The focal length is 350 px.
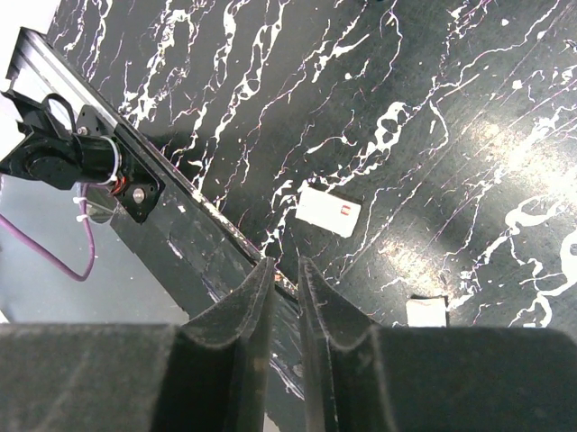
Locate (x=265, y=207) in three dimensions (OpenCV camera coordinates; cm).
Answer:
(-2.5, -1.3, 37.8)

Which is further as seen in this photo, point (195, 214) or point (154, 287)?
point (154, 287)

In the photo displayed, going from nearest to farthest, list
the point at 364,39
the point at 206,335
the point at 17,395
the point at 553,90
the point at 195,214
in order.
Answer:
the point at 17,395 → the point at 206,335 → the point at 553,90 → the point at 364,39 → the point at 195,214

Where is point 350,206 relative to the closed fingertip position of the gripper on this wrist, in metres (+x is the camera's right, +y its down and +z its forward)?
(0.056, -0.031, 0.166)

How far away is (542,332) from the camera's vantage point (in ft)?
0.11

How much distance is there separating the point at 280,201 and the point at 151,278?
0.23 m

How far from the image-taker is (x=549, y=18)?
0.829 ft

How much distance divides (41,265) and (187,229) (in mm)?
357

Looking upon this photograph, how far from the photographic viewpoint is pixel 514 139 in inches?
10.50

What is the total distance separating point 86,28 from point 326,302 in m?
0.59

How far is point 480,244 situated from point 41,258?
2.196 ft

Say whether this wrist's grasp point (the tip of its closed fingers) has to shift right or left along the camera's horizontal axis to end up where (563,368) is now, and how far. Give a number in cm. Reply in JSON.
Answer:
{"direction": "right", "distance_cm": 2.6}

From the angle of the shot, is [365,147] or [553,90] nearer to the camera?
[553,90]

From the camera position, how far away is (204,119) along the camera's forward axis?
0.41 metres

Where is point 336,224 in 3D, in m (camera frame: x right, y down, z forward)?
(0.043, 0.004, 0.320)

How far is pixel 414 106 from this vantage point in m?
0.30

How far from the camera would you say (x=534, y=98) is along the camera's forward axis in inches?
10.22

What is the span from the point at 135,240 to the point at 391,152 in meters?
0.36

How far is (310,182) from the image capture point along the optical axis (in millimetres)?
351

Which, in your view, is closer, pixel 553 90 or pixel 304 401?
pixel 553 90

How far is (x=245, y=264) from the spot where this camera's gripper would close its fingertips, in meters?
0.26

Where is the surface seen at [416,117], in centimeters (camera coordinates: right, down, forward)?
(10.9, -8.7, 30.0)

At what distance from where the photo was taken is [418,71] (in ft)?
0.97

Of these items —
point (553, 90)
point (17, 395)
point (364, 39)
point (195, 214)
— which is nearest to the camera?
point (17, 395)

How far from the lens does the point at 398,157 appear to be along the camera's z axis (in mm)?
309

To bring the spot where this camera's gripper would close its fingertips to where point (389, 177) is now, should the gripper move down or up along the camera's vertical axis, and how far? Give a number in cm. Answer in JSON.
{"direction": "up", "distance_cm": 5.7}

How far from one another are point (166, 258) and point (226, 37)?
0.28 m
